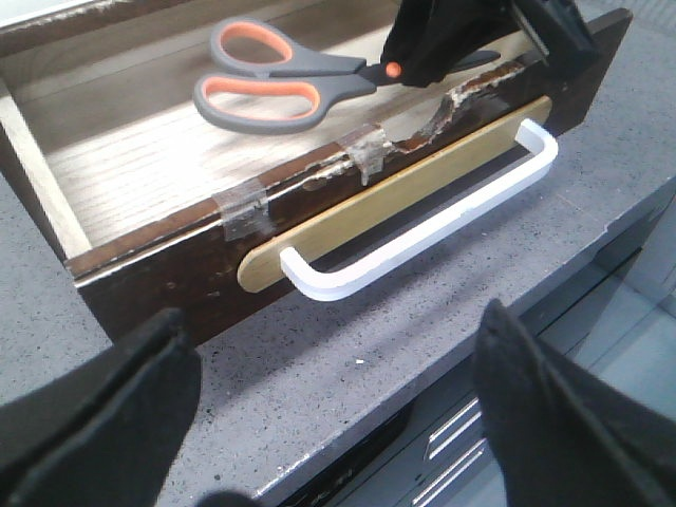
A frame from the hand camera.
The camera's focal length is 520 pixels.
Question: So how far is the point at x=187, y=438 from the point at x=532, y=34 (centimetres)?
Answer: Around 29.6 centimetres.

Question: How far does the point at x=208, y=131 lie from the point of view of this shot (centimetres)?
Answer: Around 32.7 centimetres.

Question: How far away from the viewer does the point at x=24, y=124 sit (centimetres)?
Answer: Around 25.5 centimetres.

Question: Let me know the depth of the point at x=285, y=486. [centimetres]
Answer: Around 30.9 centimetres.

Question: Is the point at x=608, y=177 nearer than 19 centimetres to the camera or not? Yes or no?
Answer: No.

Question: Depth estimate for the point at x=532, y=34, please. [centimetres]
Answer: Around 24.2 centimetres.

